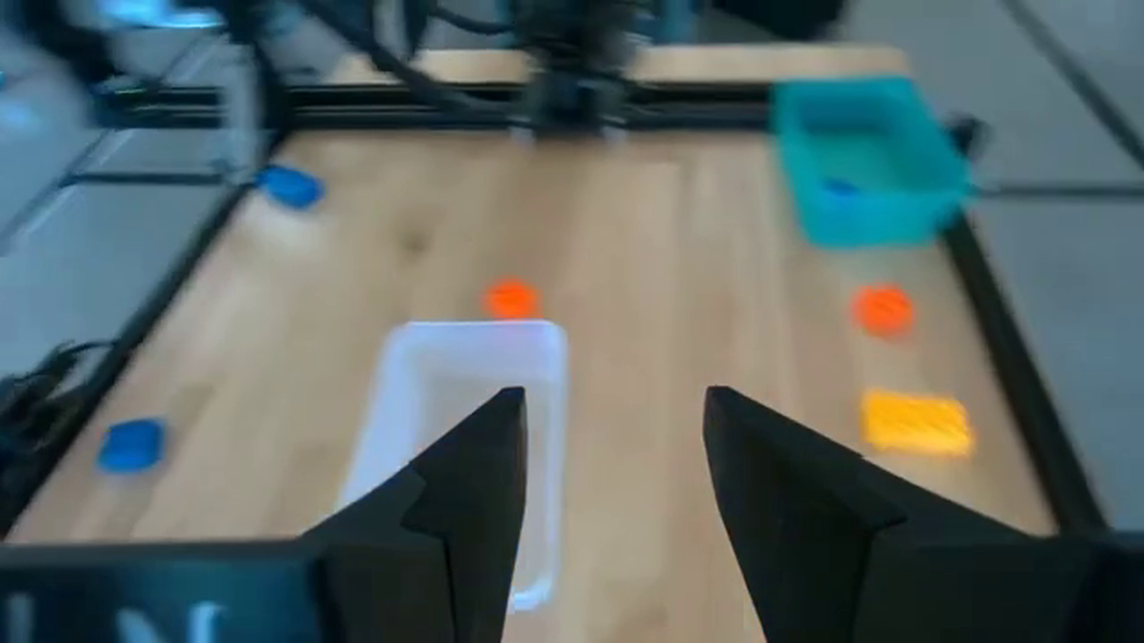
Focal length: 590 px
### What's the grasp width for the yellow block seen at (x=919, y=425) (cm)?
Somewhere near 3.7 centimeters.

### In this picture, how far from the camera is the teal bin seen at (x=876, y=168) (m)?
0.588 meters.

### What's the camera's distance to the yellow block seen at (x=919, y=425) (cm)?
The yellow block seen at (x=919, y=425) sits about 39.9 centimeters away.

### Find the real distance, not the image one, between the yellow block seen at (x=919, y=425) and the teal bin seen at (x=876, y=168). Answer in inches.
~11.9 inches

